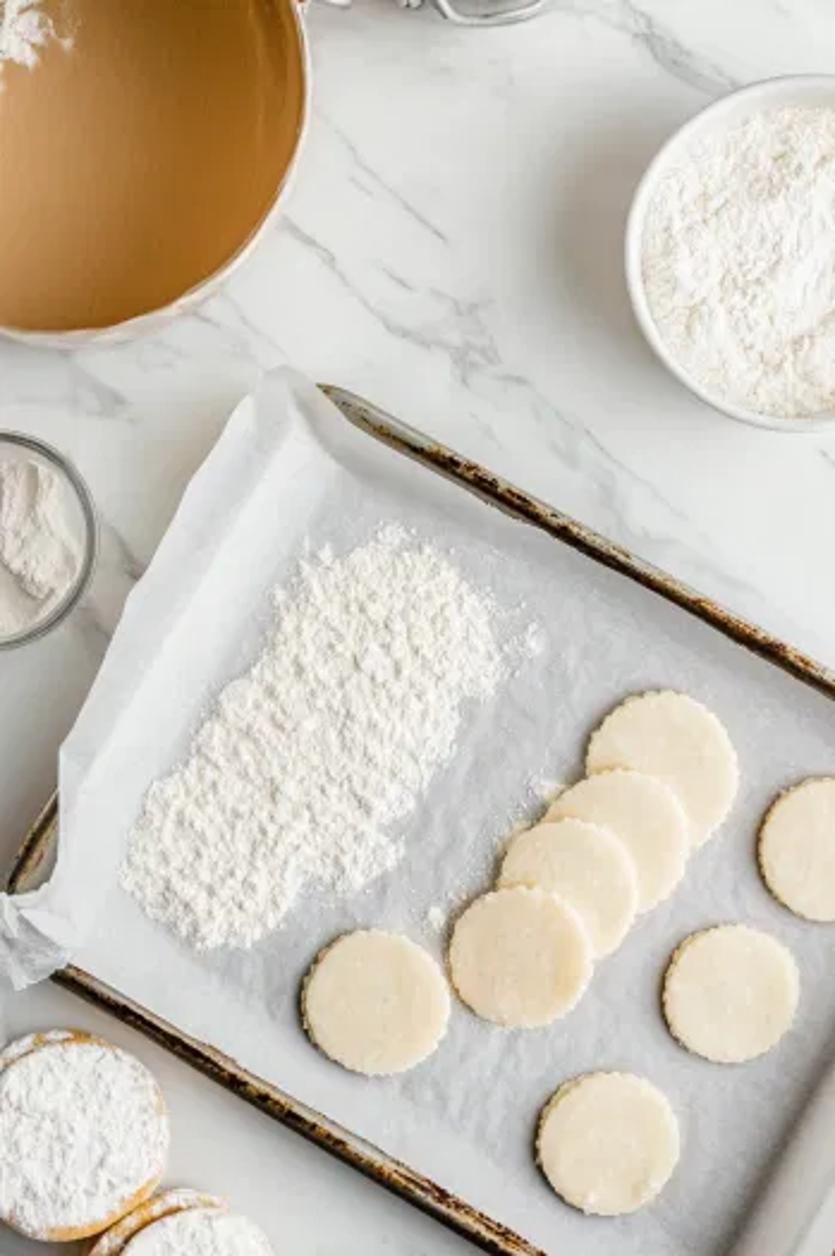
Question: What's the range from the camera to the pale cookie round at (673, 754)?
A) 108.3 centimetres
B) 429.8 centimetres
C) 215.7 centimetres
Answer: A)

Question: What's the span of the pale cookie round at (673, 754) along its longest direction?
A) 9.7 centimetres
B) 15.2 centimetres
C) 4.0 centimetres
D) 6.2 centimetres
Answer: D)

